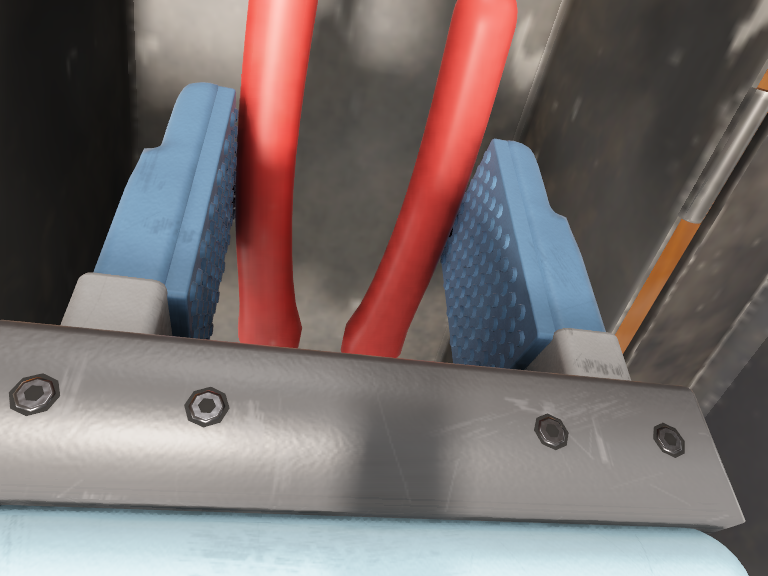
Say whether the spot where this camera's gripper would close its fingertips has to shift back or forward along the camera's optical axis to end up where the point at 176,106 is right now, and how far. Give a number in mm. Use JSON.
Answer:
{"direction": "back", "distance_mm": 27}

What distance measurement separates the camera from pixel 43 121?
0.570ft

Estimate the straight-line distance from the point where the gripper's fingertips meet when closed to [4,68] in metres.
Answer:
0.105

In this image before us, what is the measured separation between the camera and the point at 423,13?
0.777 ft

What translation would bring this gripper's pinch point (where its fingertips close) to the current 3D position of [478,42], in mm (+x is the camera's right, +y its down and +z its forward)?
(26, -24, -20)

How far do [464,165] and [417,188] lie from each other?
0.012m

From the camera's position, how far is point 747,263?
182 mm

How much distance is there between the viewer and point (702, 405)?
22.0 cm

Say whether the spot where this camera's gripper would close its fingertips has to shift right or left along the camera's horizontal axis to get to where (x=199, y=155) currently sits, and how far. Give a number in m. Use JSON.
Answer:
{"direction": "left", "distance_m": 0.025}

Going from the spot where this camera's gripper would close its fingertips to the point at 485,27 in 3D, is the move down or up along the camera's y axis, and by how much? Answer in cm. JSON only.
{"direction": "up", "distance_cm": 2.6}

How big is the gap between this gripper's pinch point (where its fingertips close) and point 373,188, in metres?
0.155

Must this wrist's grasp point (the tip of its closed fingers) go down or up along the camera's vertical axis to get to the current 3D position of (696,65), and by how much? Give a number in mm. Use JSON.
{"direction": "up", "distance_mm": 42}

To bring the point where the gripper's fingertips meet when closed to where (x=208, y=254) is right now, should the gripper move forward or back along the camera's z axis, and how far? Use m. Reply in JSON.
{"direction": "back", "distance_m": 0.036}

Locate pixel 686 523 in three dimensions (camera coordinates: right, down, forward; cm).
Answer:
(3.8, 3.0, 6.8)

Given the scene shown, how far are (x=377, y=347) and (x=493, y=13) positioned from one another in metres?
0.087

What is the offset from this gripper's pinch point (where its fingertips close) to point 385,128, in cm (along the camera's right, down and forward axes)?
(0.8, -5.2, 13.6)

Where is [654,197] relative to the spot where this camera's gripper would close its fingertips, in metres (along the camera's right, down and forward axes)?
(0.097, -0.004, 0.049)

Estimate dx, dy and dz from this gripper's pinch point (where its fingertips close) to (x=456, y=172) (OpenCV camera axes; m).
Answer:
(0.024, -0.001, -0.004)

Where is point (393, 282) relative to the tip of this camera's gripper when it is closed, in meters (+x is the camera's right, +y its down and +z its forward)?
(0.010, 0.025, 0.012)
